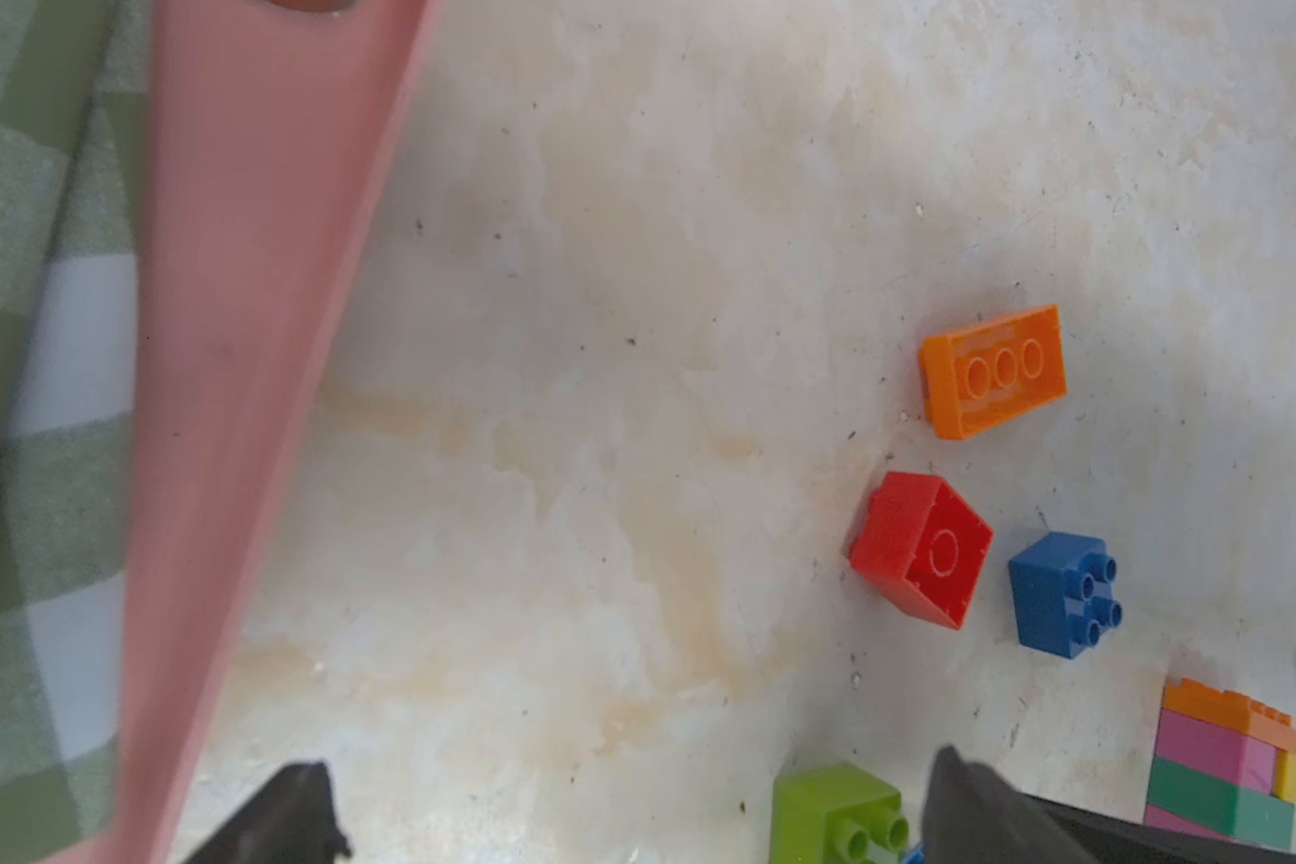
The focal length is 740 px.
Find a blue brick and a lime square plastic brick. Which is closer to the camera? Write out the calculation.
Blue brick: at (1067, 610), depth ≈ 25.2 cm
Lime square plastic brick: at (841, 830), depth ≈ 19.1 cm
Compare the depths: 19.1 < 25.2
Answer: lime square plastic brick
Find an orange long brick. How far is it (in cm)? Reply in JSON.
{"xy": [1220, 706], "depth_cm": 30.7}
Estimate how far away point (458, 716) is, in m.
0.161
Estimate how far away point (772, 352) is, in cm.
20.9
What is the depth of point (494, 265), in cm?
16.7
